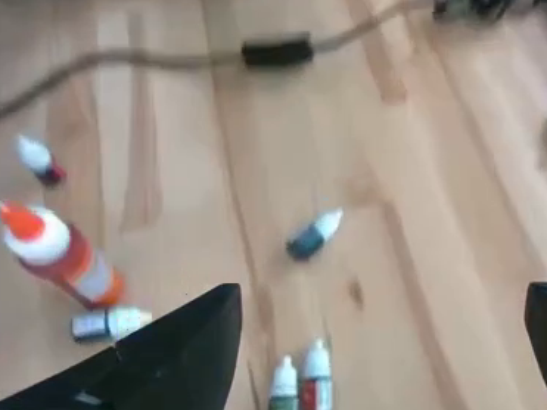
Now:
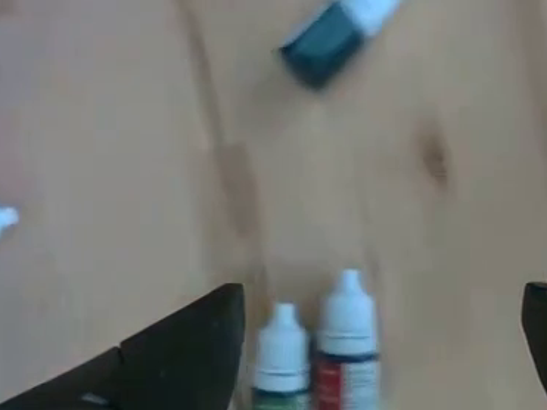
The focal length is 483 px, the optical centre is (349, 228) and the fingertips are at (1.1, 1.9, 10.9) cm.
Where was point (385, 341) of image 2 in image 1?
[335, 373]
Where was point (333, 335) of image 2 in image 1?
[310, 368]
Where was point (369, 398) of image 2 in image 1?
[329, 398]
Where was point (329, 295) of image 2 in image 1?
[308, 352]
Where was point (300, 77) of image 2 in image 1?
[293, 256]
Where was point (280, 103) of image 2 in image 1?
[284, 268]
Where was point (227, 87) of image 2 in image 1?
[260, 259]
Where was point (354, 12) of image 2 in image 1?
[320, 229]
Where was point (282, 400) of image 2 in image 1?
[286, 400]
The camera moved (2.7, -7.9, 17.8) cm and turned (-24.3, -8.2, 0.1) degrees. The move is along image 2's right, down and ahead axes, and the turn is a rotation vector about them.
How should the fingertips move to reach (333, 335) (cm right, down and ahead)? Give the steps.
In image 1: (310, 368)
Lens distortion: small
With the camera's turn undone = (310, 368) rotated by (24.3, 8.2, -0.1) degrees = (380, 159)
Shift in y = 159 - 335 = -176 px
Pixels from centre = 159 - 228 = -69 px
Depth = (focal length * move down - pixels from centre * move ahead) / shift = (483 * (-7.9) - (-69) * 17.8) / (-176) = (-3815.7 - (-1228.2)) / (-176) = -2587.5 / (-176) = 14.7 cm
Right of the camera = (x - centre x) * depth / focal length = (333 - 349) * 14.7 / 483 = -0.5 cm
Down from the camera = (y - centre y) * depth / focal length = (335 - 228) * 14.7 / 483 = 3.3 cm
From the fingertips = (right, down, depth) - fingertips = (-0.5, 3.3, 14.7) - (1.1, 1.9, 10.9) = (-1.6, 1.4, 3.8) cm
Would the fingertips close on that exact spot? no
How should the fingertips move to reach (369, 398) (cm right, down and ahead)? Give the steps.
In image 1: (329, 398)
Lens distortion: small
With the camera's turn undone = (329, 398) rotated by (24.3, 8.2, -0.1) degrees = (399, 186)
Shift in y = 186 - 398 = -212 px
Pixels from centre = 186 - 228 = -42 px
Depth = (focal length * move down - pixels from centre * move ahead) / shift = (483 * (-7.9) - (-42) * 17.8) / (-212) = (-3815.7 - (-747.6)) / (-212) = -3068.1 / (-212) = 14.5 cm
Right of the camera = (x - centre x) * depth / focal length = (369 - 349) * 14.5 / 483 = 0.6 cm
Down from the camera = (y - centre y) * depth / focal length = (398 - 228) * 14.5 / 483 = 5.1 cm
From the fingertips = (right, down, depth) - fingertips = (0.6, 5.1, 14.5) - (1.1, 1.9, 10.9) = (-0.5, 3.2, 3.6) cm
Would the fingertips close on that exact spot? no
